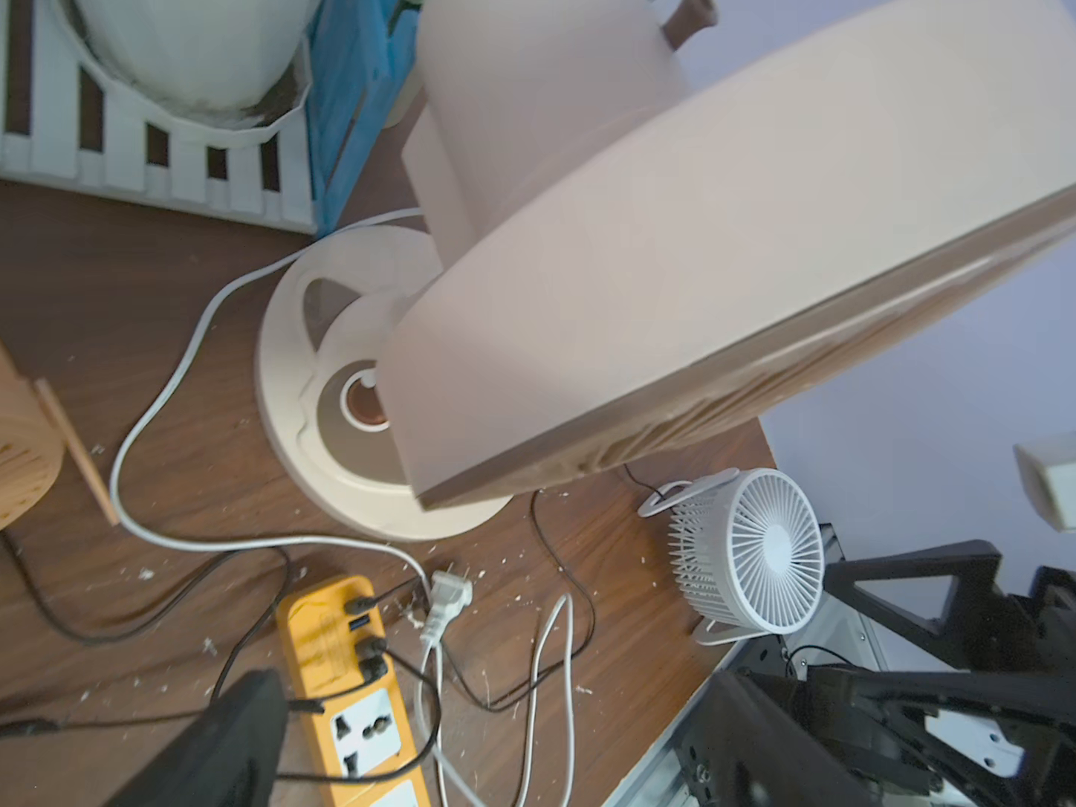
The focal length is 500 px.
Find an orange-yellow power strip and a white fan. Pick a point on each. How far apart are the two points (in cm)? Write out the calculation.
Orange-yellow power strip: at (363, 743), depth ≈ 27.5 cm
White fan: at (749, 557), depth ≈ 38.6 cm
Offset in the image plane ≈ 27.7 cm
Depth offset = 38.6 - 27.5 = 11.1 cm
Distance = √(offset in the image plane² + depth offset²) = √(27.7² + 11.1²) = 29.8 cm
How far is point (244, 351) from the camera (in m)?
0.314
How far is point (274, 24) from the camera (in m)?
0.251
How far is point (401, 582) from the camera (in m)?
0.339
